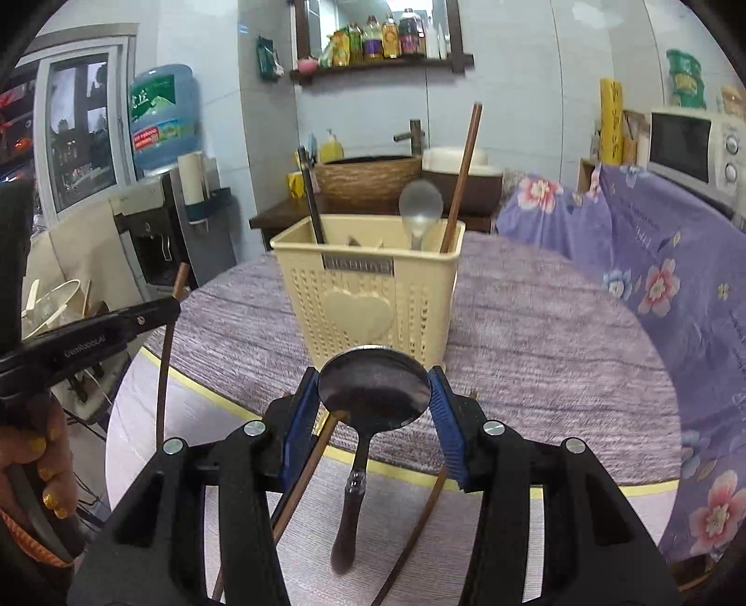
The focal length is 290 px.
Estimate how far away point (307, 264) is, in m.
0.209
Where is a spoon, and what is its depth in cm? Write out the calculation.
Location: (420, 201)
Edges: (402, 220), (443, 207)
Apparent size = sqrt((443 - 402)^2 + (220 - 207)^2) = 43 px
True size ≈ 3.4 cm
Distance = focal length * true size / apparent size = 290 * 3.4 / 43 = 22.9 cm
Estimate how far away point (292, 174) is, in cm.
110.4
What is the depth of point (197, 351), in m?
0.339
